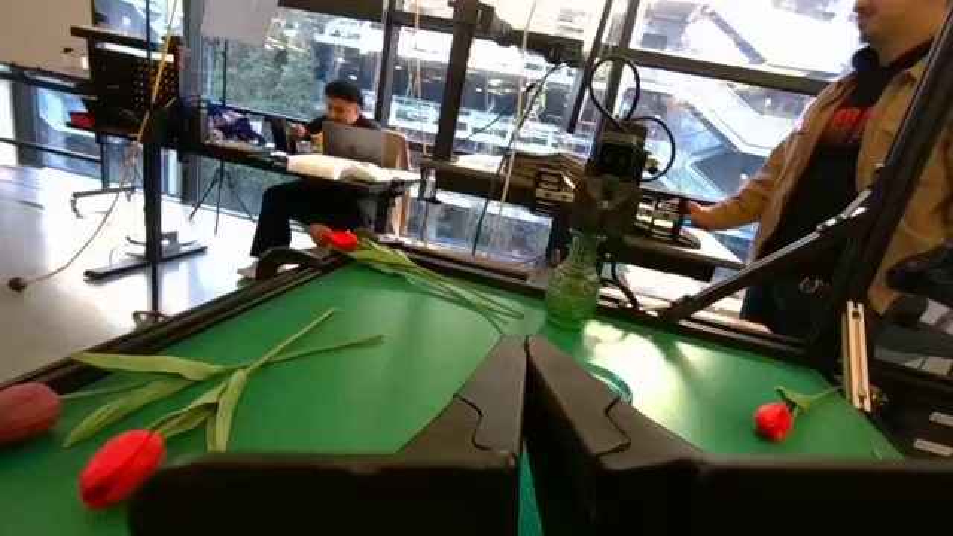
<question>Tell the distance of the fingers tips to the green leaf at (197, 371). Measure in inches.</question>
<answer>~14.7 inches.</answer>
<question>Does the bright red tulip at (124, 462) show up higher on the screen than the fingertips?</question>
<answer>No.</answer>
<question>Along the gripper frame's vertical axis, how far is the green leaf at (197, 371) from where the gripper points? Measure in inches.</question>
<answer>6.0 inches down.</answer>
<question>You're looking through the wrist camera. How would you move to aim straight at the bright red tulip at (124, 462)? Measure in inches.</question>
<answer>8.4 inches to the left; 5.4 inches down.</answer>
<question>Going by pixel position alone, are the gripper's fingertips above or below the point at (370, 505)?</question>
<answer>Above.</answer>
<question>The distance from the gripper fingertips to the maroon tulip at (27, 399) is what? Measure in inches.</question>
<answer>~13.9 inches.</answer>
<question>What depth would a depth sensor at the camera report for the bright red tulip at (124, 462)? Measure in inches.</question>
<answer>~10.6 inches.</answer>
